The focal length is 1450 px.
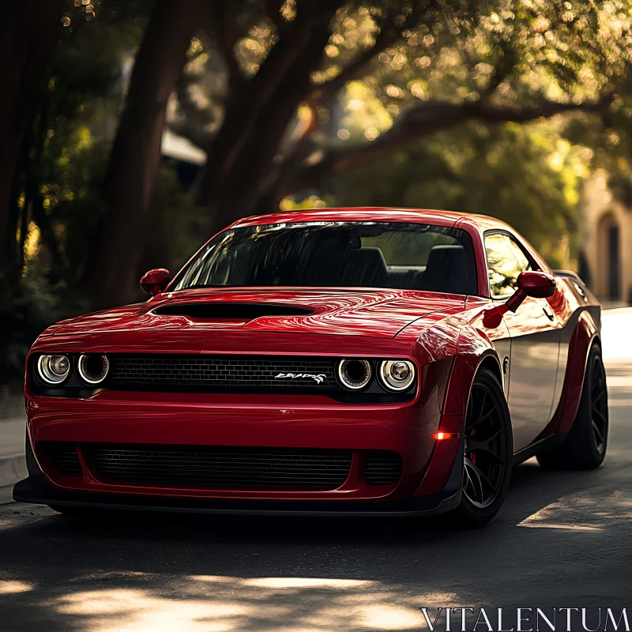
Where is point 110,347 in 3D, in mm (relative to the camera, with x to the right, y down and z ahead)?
(-928, 144, 6543)

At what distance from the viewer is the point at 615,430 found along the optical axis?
460 inches

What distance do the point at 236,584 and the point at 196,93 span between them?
113 feet

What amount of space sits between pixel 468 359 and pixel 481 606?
158cm

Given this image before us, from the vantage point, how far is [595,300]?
9.91 metres

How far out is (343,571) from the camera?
5969 mm

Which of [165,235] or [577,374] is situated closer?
[577,374]

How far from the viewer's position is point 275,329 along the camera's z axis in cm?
645

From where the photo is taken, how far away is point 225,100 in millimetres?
27578

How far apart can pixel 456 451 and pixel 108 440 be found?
155cm

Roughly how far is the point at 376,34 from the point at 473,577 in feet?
59.0

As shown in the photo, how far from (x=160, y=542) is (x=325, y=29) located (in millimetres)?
15568

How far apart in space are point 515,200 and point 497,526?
115ft

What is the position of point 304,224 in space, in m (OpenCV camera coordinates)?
(-0.06, -0.52, 8.21)

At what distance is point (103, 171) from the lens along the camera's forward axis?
1758cm

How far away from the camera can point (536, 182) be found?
137ft

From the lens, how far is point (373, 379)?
629cm

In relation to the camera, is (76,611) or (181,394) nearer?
(76,611)

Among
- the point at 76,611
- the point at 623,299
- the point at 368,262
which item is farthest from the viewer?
the point at 623,299

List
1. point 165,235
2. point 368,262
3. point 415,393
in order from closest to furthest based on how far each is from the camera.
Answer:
point 415,393 → point 368,262 → point 165,235

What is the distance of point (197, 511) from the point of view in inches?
253

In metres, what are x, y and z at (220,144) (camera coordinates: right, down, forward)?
(-1.46, -2.62, 22.11)
